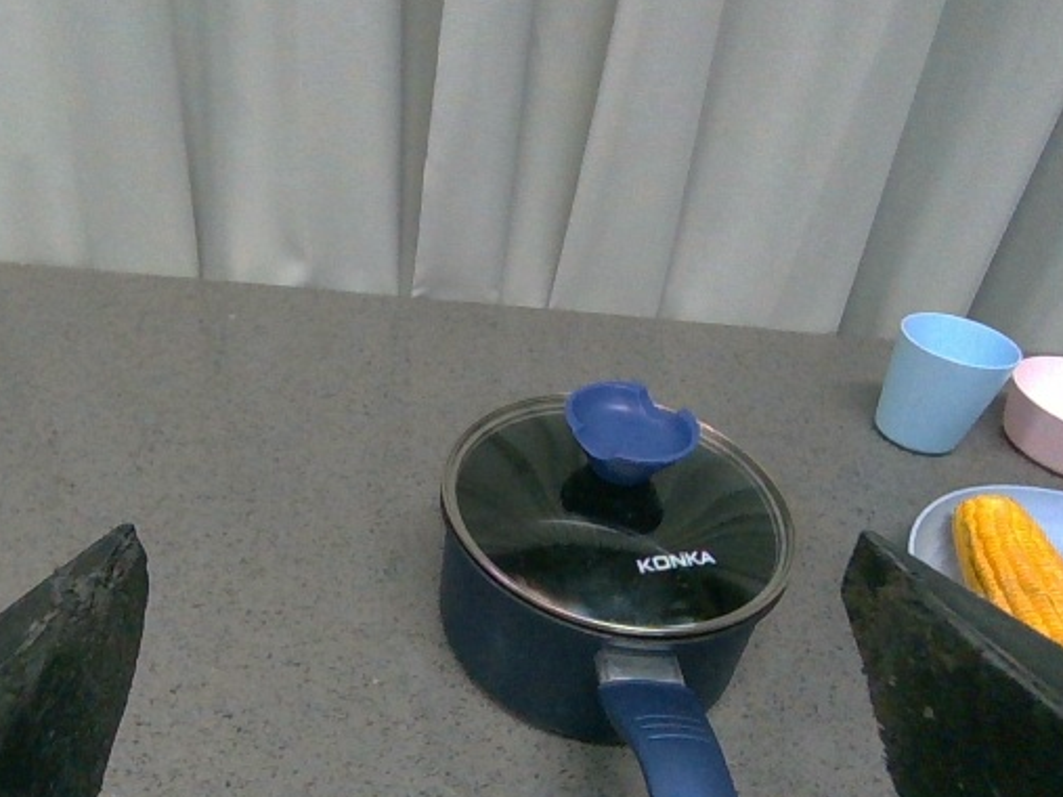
If you covered the half of the photo that doesn't show the corn, which half would stay visible, left or right?
Answer: Right
Would tapping the pink bowl @ 1045,405 from the right move it closer to the middle of the image?
Answer: Yes
To fix the centring error on the corn, should the camera be rotated left or right?
Answer: Right
